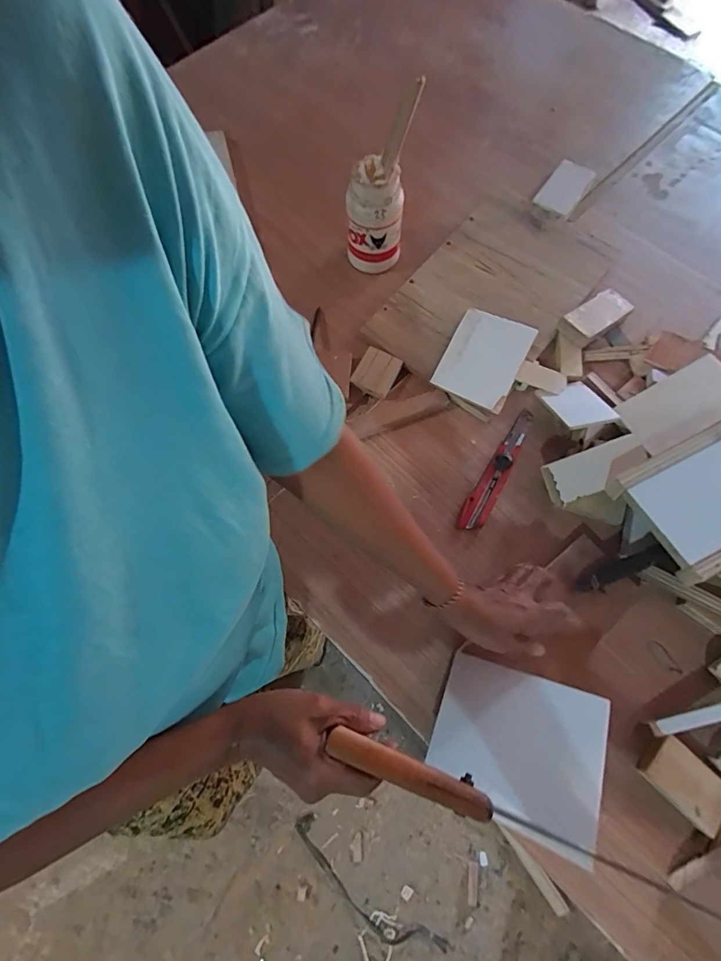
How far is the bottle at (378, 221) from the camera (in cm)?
63.4
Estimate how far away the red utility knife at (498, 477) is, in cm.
57.0
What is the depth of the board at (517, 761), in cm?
41.6
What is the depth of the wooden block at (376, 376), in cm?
61.2
